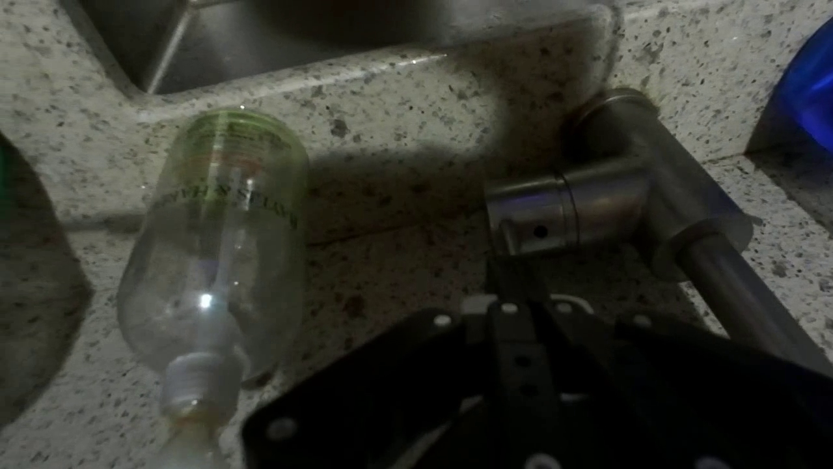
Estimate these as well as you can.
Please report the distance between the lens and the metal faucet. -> Somewhere near 0.237 meters.
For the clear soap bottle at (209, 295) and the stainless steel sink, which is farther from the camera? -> the stainless steel sink
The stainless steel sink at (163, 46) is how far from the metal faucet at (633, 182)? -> Approximately 0.283 meters.
